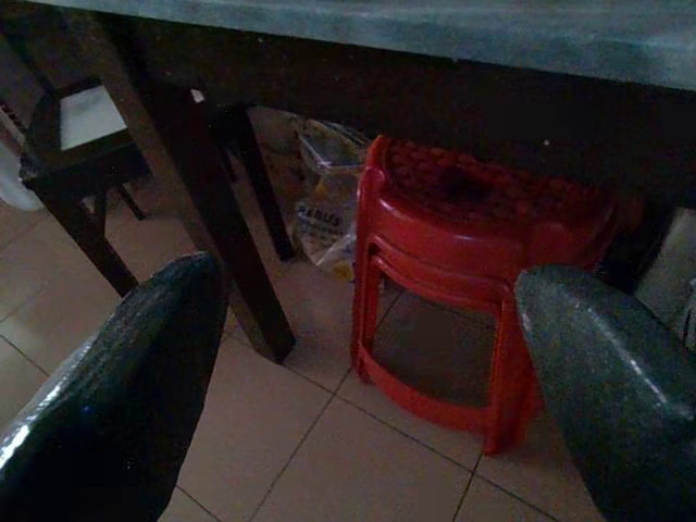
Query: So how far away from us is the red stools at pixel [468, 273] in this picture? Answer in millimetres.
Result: 472 mm
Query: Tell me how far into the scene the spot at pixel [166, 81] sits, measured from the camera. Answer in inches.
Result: 15.7 in
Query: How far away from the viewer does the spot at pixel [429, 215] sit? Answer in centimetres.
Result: 46.9 cm
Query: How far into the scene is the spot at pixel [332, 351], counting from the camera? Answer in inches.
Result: 35.3 in
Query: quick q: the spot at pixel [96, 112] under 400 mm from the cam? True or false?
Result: false
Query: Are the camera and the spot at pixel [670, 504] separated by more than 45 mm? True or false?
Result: true
